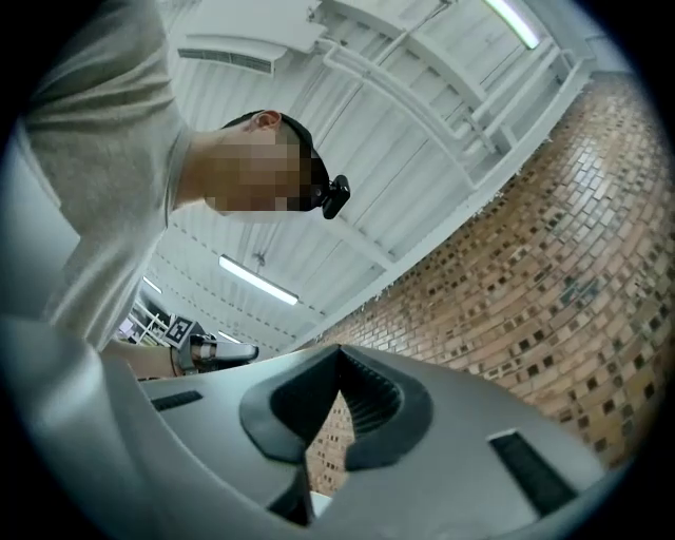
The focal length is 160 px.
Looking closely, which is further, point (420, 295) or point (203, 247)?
point (203, 247)

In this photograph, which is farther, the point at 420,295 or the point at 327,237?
the point at 327,237

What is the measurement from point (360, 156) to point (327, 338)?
2167 mm

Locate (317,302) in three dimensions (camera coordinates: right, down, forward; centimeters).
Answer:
(-34.6, 57.4, 261.8)

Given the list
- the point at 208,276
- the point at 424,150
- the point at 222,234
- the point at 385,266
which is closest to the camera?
the point at 424,150

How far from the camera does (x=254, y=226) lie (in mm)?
1868

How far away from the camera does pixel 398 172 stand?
1261mm

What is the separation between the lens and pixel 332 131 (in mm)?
1123

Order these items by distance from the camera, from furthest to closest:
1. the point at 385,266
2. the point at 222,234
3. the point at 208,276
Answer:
the point at 208,276, the point at 222,234, the point at 385,266

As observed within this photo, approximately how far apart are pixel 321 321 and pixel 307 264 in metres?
1.21

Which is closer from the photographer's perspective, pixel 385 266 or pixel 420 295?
pixel 420 295

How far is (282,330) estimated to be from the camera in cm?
356.4

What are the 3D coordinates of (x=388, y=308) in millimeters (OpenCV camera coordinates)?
(445, 361, 1357)

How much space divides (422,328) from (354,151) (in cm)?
151.1

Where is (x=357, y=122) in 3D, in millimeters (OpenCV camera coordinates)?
(154, -1216, 1052)

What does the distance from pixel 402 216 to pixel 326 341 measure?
71.68 inches

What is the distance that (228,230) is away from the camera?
6.456 ft

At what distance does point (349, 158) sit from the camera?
4.136 feet

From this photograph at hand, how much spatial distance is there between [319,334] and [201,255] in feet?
8.38

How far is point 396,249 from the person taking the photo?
1772 millimetres

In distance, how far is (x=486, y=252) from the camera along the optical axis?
0.77 meters

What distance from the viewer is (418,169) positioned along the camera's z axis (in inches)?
47.44

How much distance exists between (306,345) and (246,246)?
1934 mm
